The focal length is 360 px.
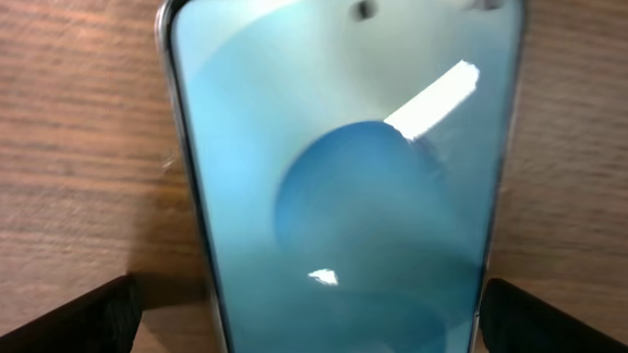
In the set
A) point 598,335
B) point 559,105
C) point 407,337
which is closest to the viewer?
point 598,335

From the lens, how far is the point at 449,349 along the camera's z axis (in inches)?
4.38

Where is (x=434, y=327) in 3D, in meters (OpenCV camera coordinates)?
(0.037, 0.046, 0.107)

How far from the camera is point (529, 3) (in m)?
0.077

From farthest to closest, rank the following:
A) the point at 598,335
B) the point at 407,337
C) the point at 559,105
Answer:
the point at 407,337 → the point at 559,105 → the point at 598,335

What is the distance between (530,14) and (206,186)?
8.5 cm

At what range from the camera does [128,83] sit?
77mm

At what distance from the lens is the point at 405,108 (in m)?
0.083

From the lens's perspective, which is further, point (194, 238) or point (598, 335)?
point (194, 238)

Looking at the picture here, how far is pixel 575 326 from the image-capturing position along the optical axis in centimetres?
6.7

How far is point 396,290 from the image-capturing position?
101 millimetres

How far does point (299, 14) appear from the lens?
0.074 metres

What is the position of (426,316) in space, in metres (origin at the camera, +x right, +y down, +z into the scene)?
(0.034, 0.042, 0.106)

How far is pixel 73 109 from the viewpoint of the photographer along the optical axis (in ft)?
0.258

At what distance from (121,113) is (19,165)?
28mm

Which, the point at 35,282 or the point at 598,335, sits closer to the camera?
the point at 598,335

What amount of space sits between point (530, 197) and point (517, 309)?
3.2 cm

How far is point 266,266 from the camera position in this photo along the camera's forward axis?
0.095 metres

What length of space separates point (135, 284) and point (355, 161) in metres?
0.067

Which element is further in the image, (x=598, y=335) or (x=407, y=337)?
(x=407, y=337)

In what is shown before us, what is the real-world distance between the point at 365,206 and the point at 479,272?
1.65 inches

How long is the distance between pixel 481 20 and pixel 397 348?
94 millimetres

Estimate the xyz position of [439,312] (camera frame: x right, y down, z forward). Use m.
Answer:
(0.038, 0.041, 0.106)
